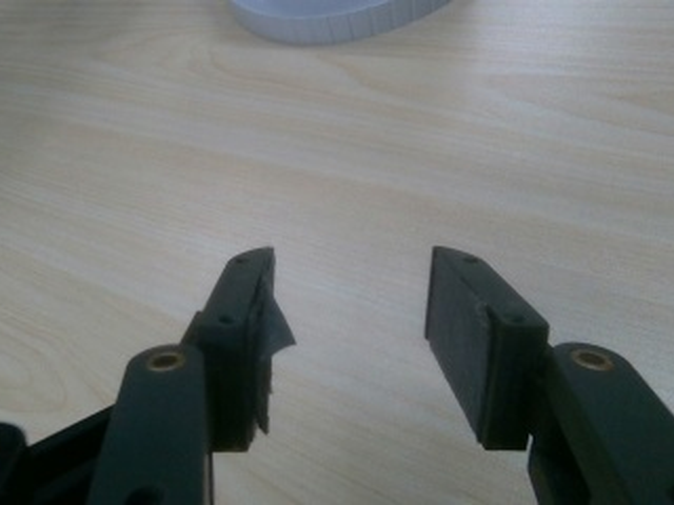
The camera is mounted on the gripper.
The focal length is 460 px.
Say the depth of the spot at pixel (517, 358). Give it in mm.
roughly 74 millimetres

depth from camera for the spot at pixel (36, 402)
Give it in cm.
roughly 17.7 centimetres

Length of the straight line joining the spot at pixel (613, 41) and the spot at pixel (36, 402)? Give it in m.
roughly 0.282 metres

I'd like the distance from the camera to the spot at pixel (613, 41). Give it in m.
roughly 0.198 metres

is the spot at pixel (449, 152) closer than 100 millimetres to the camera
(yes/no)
no

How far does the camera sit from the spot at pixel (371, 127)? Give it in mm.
roughly 205 millimetres

